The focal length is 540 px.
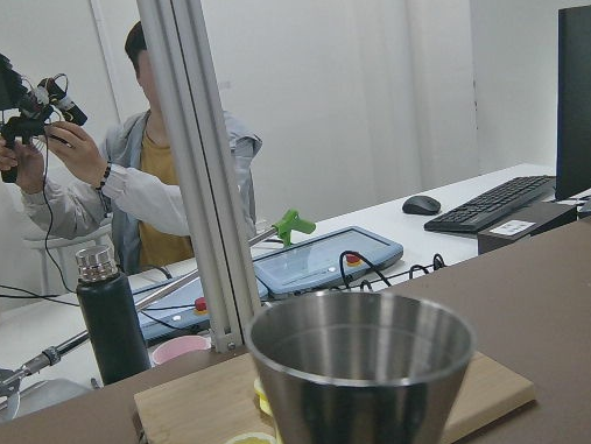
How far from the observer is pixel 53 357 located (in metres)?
0.800

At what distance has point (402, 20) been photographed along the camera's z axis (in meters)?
2.508

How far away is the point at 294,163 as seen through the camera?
280.0 cm

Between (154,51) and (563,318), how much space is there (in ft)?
1.782

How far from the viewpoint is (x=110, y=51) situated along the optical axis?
7.602 feet

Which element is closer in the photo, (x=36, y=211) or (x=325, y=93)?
(x=36, y=211)

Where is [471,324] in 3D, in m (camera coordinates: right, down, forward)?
(0.210, 0.122, 0.640)

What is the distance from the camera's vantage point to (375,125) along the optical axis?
2.863 m

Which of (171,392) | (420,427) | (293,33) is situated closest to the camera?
(420,427)

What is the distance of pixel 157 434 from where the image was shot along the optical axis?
508mm

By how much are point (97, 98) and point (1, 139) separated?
130.1 centimetres

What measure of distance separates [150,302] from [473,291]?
54.2cm

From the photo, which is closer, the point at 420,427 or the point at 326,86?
the point at 420,427

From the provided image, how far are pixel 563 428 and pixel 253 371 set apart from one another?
30.5cm

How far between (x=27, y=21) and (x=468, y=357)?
2.432m

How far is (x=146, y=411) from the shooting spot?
547 millimetres

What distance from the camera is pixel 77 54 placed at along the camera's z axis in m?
2.278

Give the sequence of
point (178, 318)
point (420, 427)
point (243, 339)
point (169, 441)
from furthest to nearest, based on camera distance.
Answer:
point (178, 318) > point (243, 339) > point (169, 441) > point (420, 427)

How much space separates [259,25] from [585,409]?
7.938 ft

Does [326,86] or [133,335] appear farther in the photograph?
[326,86]

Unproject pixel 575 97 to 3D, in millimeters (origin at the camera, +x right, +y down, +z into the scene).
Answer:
(459, -205, 877)

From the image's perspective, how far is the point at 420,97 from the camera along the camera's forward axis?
2.588m

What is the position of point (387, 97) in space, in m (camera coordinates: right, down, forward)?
(0.460, -0.623, 2.701)
